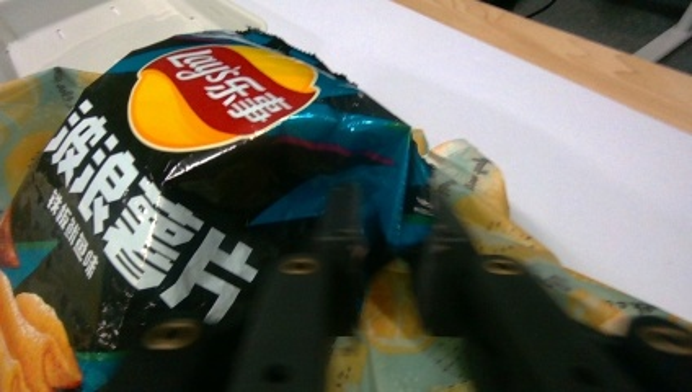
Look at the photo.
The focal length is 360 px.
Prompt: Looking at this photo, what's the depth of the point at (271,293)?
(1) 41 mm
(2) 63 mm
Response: (2)

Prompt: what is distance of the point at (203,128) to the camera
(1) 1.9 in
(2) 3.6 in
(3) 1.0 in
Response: (2)

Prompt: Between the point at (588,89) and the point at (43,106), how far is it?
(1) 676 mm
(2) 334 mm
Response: (2)

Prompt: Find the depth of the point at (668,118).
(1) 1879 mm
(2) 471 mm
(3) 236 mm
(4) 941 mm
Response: (3)

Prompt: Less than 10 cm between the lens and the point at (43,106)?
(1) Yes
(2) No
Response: (2)

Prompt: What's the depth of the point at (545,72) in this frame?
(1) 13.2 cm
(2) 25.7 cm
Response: (2)

